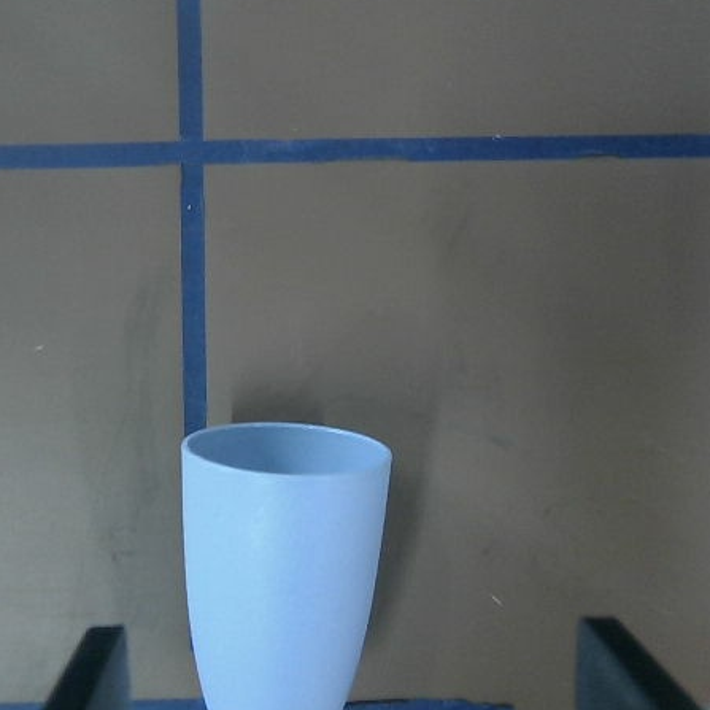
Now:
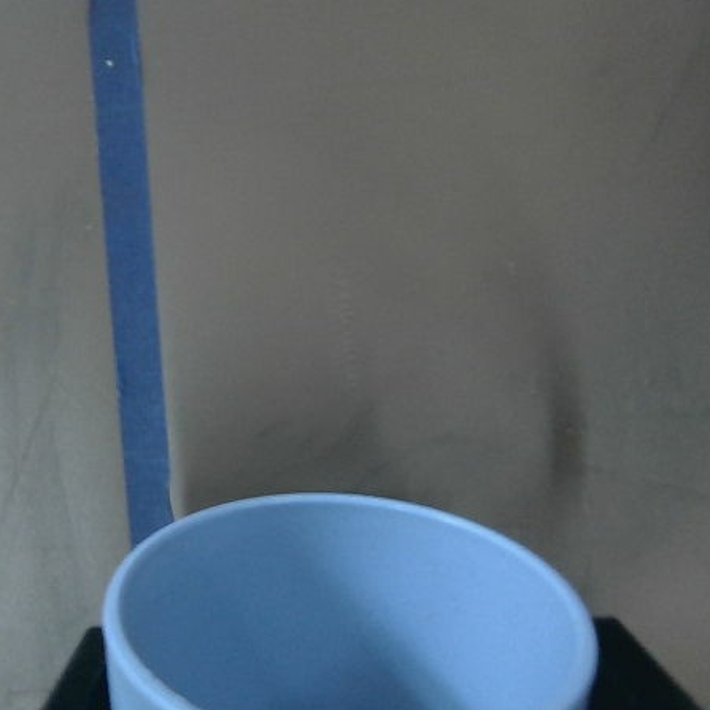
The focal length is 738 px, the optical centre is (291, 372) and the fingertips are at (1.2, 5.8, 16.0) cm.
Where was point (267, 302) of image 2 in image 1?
[260, 325]
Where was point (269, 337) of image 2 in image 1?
[260, 343]
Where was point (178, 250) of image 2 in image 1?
[217, 297]
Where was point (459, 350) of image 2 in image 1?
[355, 351]
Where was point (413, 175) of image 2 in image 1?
[334, 265]
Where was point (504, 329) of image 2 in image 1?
[377, 341]
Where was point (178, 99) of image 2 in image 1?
[221, 225]
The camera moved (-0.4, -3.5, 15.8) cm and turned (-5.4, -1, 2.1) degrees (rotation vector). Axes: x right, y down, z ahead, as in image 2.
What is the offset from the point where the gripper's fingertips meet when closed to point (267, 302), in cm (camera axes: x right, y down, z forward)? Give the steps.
In image 1: (260, 325)
Lens distortion: small
Without the rotation = (260, 325) rotated by (5.4, 1, -2.1) degrees = (270, 256)
Shift in y = 256 - 302 = -46 px
Pixels from centre = 256 - 372 = -116 px
Depth = (focal length * move down - pixels from centre * move ahead) / shift = (738 * (-3.5) - (-116) * 15.8) / (-46) = (-2583 - (-1832.8)) / (-46) = -750.2 / (-46) = 16.3 cm
Right of the camera = (x - centre x) * depth / focal length = (267 - 291) * 16.3 / 738 = -0.5 cm
Down from the camera = (y - centre y) * depth / focal length = (302 - 372) * 16.3 / 738 = -1.5 cm
From the fingertips = (right, down, depth) - fingertips = (-0.5, -1.5, 16.3) - (1.2, 5.8, 16.0) = (-1.7, -7.3, 0.3) cm
Would the fingertips close on that exact spot? no
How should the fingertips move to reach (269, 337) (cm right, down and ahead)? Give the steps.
In image 1: (260, 343)
Lens distortion: small
Without the rotation = (260, 343) rotated by (5.4, 1, -2.1) degrees = (270, 274)
Shift in y = 274 - 337 = -63 px
Pixels from centre = 274 - 372 = -98 px
Depth = (focal length * move down - pixels from centre * move ahead) / shift = (738 * (-3.5) - (-98) * 15.8) / (-63) = (-2583 - (-1548.4)) / (-63) = -1034.6 / (-63) = 16.4 cm
Right of the camera = (x - centre x) * depth / focal length = (269 - 291) * 16.4 / 738 = -0.5 cm
Down from the camera = (y - centre y) * depth / focal length = (337 - 372) * 16.4 / 738 = -0.8 cm
From the fingertips = (right, down, depth) - fingertips = (-0.5, -0.8, 16.4) - (1.2, 5.8, 16.0) = (-1.7, -6.6, 0.4) cm
Would the fingertips close on that exact spot? no
